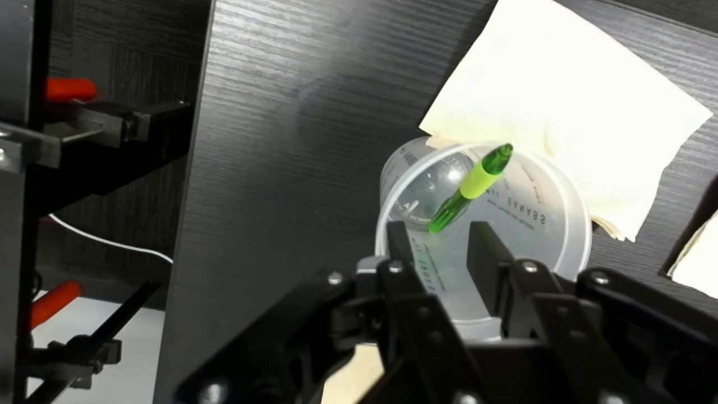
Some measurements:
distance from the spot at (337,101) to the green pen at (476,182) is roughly 0.118 m
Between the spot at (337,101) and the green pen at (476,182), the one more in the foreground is the green pen at (476,182).
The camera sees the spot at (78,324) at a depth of 1.013 m.
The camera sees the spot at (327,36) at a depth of 0.250 m.
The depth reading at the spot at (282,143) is 0.266 m.
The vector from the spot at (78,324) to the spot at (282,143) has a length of 1.043 m.
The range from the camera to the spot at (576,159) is 0.276 m.
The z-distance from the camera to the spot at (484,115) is 0.265 m.
